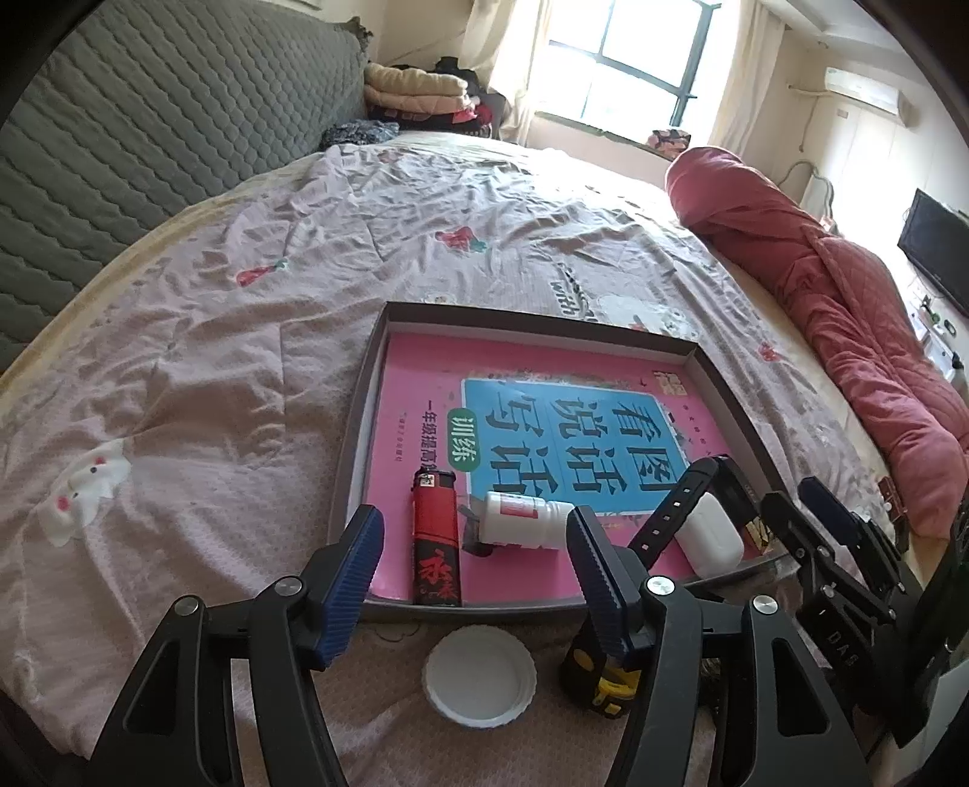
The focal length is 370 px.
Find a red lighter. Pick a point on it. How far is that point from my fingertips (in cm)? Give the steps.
Where the fingertips would meet: at (477, 512), depth ≈ 13.1 cm
Red lighter: at (433, 539), depth ≈ 17.8 cm
Forward = object depth - fingertip depth = 17.8 - 13.1 = 4.7 cm
Right of the fingertips ≈ -2.2 cm
Down from the fingertips ≈ 2.7 cm
Distance = √(forward² + right² + down²) = √(4.7² + (-2.2)² + 2.7²) = 5.8 cm
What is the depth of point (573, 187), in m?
0.806
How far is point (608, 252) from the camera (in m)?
0.539
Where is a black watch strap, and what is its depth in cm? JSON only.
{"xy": [679, 508], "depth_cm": 13.9}
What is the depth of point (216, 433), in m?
0.205
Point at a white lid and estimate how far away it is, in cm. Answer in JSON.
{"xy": [480, 675], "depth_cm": 13.6}
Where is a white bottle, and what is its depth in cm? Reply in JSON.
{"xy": [525, 521], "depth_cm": 17.8}
